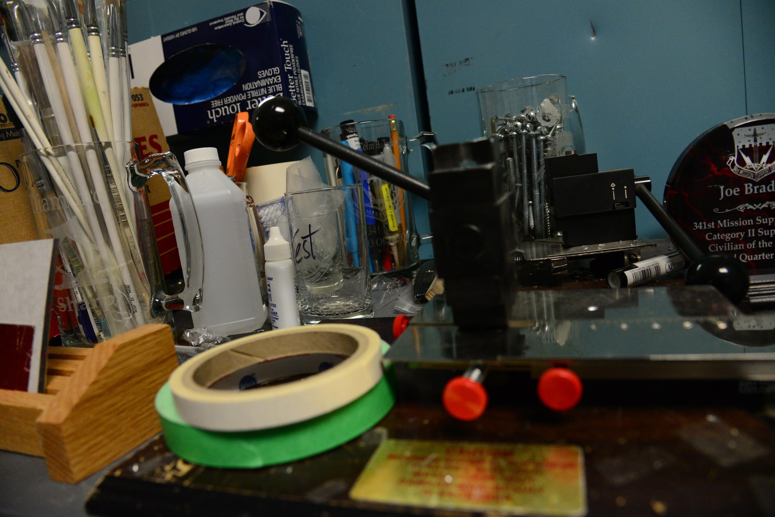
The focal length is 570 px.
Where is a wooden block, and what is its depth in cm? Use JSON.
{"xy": [107, 402], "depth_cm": 31.5}
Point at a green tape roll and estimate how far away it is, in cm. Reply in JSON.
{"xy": [272, 438], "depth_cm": 27.0}
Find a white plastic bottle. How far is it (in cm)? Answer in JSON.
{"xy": [222, 248], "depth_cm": 50.0}
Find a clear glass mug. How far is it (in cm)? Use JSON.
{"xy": [108, 237], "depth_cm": 46.6}
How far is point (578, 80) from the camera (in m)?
0.62
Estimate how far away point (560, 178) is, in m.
0.49
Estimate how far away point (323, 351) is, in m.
0.36
